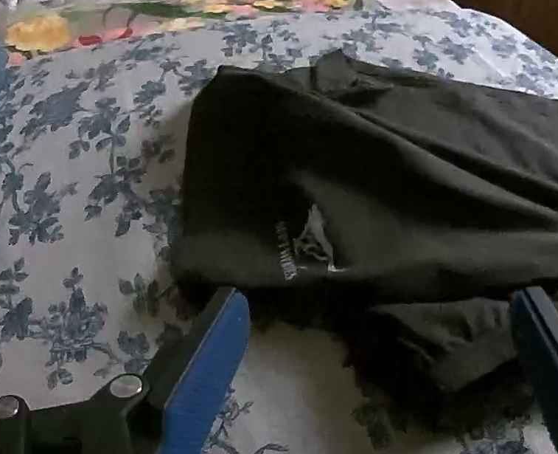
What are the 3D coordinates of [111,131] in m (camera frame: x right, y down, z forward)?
(-0.113, -0.059, 0.286)

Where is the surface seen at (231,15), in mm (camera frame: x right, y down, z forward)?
(-136, -509, 1038)

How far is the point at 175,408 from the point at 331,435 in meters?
0.10

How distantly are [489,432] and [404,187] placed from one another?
4.74 inches

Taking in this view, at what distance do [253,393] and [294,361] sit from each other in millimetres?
22

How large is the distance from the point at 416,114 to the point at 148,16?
100.9 cm

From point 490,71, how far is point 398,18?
124mm

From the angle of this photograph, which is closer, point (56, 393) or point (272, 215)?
point (56, 393)

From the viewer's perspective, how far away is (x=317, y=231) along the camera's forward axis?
202mm

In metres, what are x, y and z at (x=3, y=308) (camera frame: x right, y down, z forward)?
(-0.138, 0.042, 0.193)

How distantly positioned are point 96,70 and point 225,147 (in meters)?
0.18

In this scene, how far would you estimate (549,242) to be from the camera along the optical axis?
0.614 ft

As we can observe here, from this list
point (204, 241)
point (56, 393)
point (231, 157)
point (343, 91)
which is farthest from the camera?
point (343, 91)

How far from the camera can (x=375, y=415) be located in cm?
15.9

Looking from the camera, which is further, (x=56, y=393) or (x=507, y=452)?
(x=56, y=393)

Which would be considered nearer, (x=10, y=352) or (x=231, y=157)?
(x=10, y=352)

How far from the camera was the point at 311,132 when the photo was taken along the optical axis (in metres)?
0.24

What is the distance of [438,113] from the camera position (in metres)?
0.28

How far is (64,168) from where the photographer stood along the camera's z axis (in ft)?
0.86

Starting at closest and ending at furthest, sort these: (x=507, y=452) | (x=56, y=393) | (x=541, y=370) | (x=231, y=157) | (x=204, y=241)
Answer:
(x=541, y=370) < (x=507, y=452) < (x=56, y=393) < (x=204, y=241) < (x=231, y=157)

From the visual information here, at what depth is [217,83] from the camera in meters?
0.27

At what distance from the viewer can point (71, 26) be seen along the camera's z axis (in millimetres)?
1042

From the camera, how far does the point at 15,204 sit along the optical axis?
0.24 m
